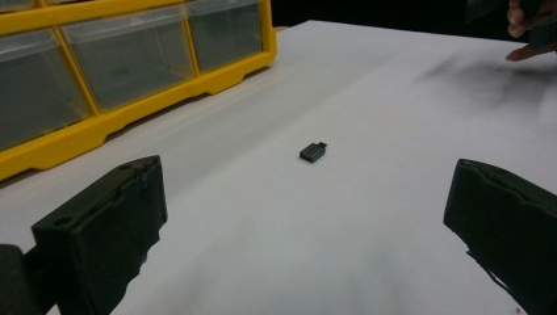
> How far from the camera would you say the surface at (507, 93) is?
Maybe 0.324 metres.
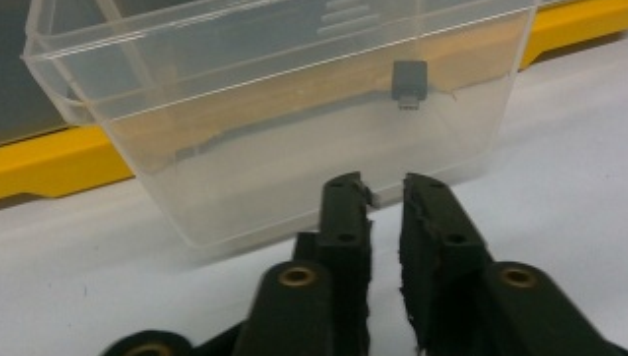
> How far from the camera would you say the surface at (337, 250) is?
Maybe 0.078 metres.
